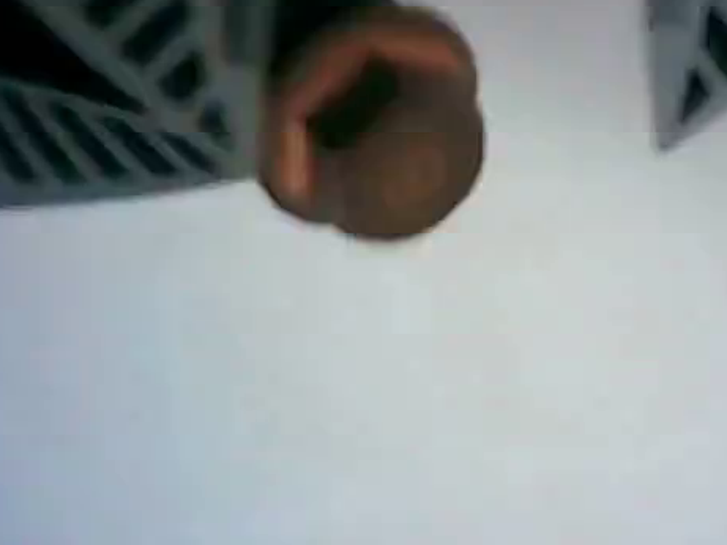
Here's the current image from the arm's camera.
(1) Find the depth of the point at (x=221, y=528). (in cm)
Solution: It's roughly 19.2cm from the lens.
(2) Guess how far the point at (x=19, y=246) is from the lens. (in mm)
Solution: Around 211mm.
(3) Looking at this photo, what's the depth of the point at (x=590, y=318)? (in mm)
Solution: 252mm or so.
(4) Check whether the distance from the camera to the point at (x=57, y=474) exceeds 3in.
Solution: Yes
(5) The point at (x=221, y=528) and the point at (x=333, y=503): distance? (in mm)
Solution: The distance is about 31mm.
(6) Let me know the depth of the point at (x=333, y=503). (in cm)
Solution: Roughly 20.2cm.
